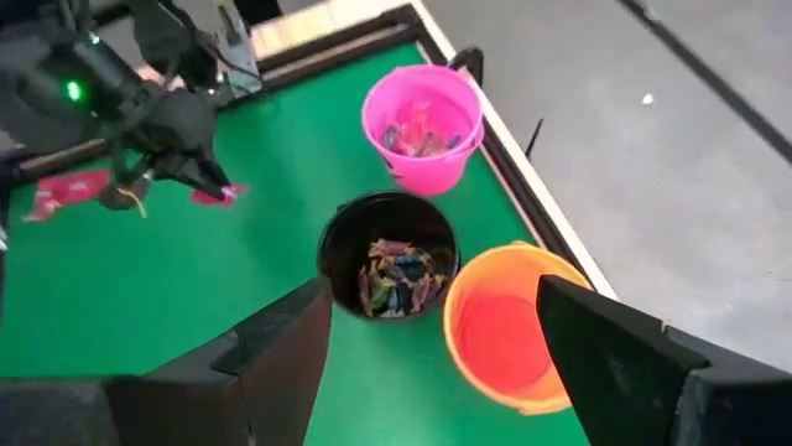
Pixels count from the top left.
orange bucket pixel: (514, 328)
